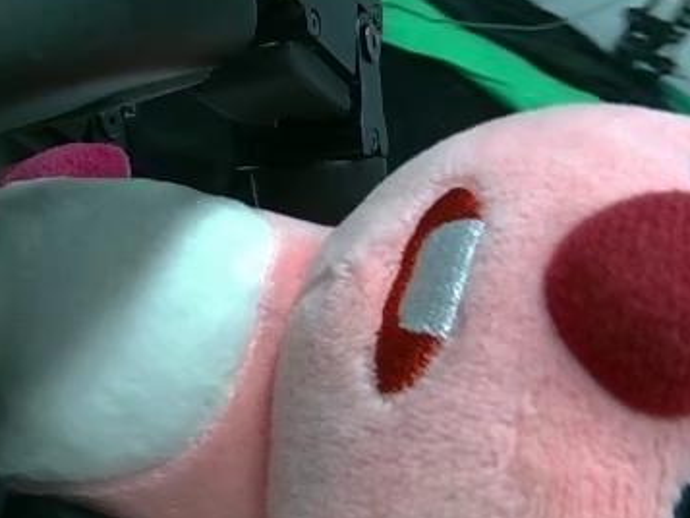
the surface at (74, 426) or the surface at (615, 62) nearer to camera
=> The surface at (74, 426)
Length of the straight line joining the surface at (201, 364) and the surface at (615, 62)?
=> Roughly 1157 mm
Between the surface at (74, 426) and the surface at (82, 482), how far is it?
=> Roughly 8 mm
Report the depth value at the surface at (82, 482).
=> Roughly 98 mm
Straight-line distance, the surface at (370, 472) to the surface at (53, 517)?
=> Roughly 44 mm
